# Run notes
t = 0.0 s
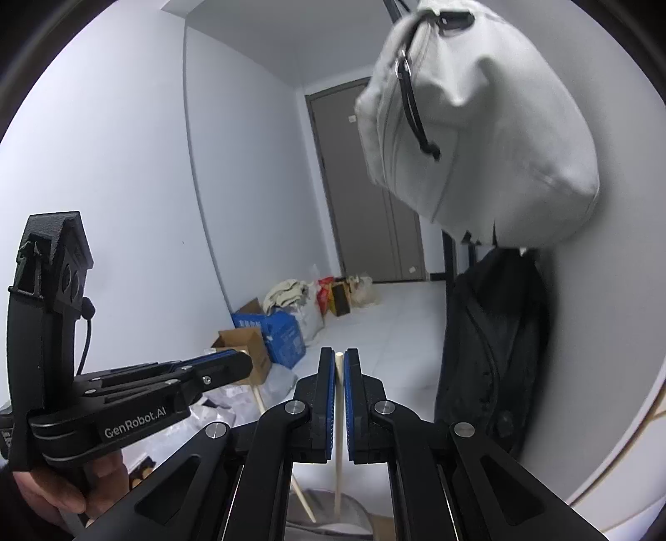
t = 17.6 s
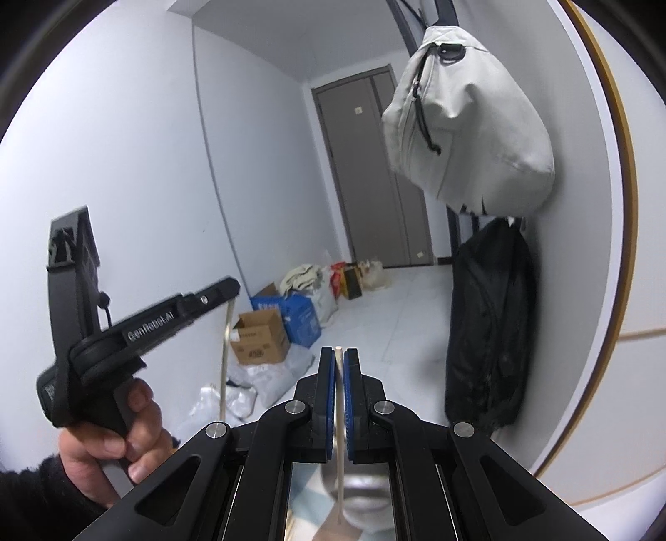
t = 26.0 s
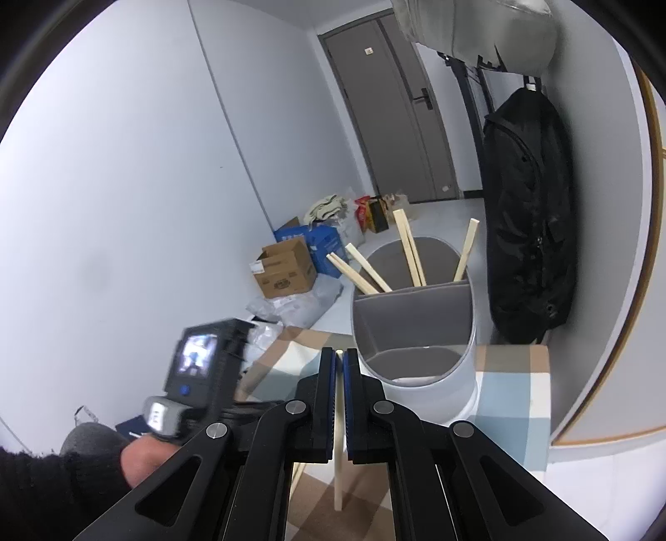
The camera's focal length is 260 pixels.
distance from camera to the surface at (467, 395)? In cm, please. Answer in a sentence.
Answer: The surface at (467, 395) lies at roughly 21 cm from the camera.
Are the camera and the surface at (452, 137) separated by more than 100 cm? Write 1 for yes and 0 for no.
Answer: 1
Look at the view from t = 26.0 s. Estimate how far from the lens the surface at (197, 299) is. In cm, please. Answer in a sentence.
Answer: The estimated depth of the surface at (197, 299) from the camera is 103 cm.
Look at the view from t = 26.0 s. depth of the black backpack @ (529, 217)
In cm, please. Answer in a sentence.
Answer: The estimated depth of the black backpack @ (529, 217) from the camera is 27 cm.
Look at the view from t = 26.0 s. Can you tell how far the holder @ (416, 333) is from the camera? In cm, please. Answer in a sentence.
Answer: The z-distance from the camera to the holder @ (416, 333) is 24 cm.
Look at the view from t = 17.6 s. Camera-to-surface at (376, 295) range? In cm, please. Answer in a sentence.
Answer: The surface at (376, 295) sits 202 cm from the camera.
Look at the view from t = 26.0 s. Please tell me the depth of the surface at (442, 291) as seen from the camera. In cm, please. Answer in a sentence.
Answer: The image puts the surface at (442, 291) at a depth of 21 cm.
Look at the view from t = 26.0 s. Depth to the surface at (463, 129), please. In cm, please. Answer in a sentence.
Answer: The camera sees the surface at (463, 129) at a depth of 172 cm.
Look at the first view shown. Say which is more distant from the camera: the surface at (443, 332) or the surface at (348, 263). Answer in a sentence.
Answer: Between the surface at (443, 332) and the surface at (348, 263), the greater distance from the camera belongs to the surface at (348, 263).
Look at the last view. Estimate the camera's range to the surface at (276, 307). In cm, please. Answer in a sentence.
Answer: The surface at (276, 307) appears at a camera distance of 120 cm.
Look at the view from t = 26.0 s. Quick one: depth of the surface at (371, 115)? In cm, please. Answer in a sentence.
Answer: The surface at (371, 115) sits 202 cm from the camera.
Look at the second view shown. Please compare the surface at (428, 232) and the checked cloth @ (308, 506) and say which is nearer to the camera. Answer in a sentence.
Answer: Between the surface at (428, 232) and the checked cloth @ (308, 506), the one more in the foreground is the checked cloth @ (308, 506).
